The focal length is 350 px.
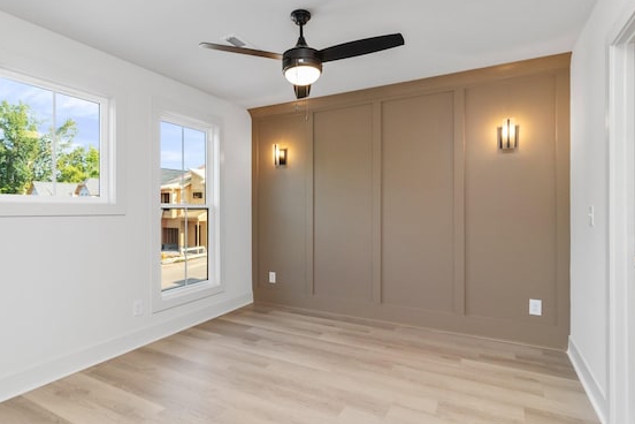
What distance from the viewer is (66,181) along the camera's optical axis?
2730mm

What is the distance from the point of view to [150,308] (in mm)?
3273

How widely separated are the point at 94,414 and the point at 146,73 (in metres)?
2.76

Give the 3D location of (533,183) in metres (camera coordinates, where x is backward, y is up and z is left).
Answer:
(-3.20, 0.25, -1.91)

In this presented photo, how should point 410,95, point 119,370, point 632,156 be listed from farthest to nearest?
point 410,95 > point 119,370 > point 632,156

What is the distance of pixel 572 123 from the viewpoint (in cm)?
294

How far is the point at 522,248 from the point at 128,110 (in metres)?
3.72

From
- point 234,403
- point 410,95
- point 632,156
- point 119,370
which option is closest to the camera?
point 632,156

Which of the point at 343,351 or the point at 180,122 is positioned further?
the point at 180,122

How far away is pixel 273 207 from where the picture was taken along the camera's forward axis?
4.50 metres

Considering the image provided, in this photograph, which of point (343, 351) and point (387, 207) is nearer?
point (343, 351)

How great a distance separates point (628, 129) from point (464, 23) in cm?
125

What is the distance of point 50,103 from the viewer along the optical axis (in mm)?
2618

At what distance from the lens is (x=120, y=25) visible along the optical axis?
8.14 ft

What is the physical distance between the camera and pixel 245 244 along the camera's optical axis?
14.9ft

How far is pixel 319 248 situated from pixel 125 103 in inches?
97.0

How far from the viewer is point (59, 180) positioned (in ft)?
8.79

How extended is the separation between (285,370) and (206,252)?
6.07 ft

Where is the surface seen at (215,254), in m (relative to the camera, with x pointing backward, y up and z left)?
(-4.12, -0.49, 1.19)

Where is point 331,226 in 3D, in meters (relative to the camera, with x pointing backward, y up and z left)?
(-4.13, -0.17, -0.16)

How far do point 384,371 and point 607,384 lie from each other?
1328 mm

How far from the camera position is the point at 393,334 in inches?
137
